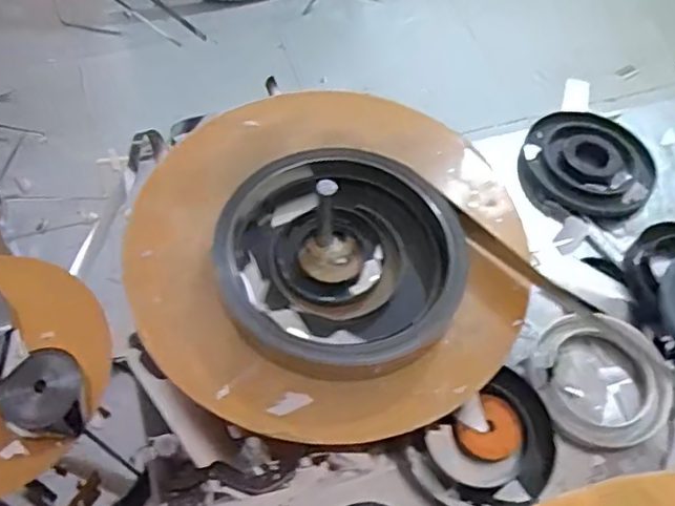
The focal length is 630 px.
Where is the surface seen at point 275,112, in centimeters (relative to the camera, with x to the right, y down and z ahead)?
(-7.1, -16.0, 71.6)

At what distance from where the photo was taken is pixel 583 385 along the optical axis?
619 millimetres

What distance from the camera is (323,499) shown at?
0.555 metres

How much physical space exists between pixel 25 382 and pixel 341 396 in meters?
0.552

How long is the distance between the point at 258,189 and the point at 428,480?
1.031 feet

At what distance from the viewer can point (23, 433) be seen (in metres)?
0.864

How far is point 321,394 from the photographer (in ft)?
1.796

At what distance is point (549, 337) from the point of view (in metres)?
0.635

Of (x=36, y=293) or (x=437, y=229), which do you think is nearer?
(x=437, y=229)

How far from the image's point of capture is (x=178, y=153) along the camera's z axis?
68.2 centimetres

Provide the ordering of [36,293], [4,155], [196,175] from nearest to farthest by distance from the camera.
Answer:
[196,175]
[36,293]
[4,155]

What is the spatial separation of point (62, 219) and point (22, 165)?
0.181 meters

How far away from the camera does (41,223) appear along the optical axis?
1.584m

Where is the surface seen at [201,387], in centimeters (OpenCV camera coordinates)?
(-11.8, 11.7, 54.3)

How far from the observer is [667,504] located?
502 mm

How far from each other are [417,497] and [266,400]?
16.4 cm

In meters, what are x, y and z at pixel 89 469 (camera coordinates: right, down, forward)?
(-0.504, 0.441, 1.273)

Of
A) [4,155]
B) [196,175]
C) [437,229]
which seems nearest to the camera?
[437,229]

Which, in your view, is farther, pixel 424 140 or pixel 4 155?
pixel 4 155

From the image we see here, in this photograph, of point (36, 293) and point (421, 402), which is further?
point (36, 293)

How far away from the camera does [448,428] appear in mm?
589

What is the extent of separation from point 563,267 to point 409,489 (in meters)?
0.287

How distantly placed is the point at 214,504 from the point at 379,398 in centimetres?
17.4
